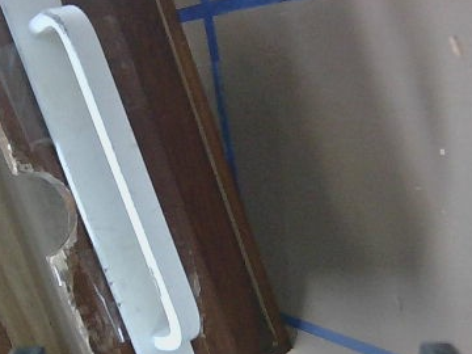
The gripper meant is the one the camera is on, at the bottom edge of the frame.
Report the distance the handle at (104,190) lies ahead of the fingertips along the gripper's heading. Report lengths in centimeters. -> about 13.5 cm
To get my fingers lined up with the handle at (104,190), which way and how far do I move sideways? Report lengths in centimeters. -> 5.3 cm left
Along the hand's up/down axis, how far is the handle at (104,190) from the gripper's pointing line? Report lengths in centimeters. -> 1.5 cm up
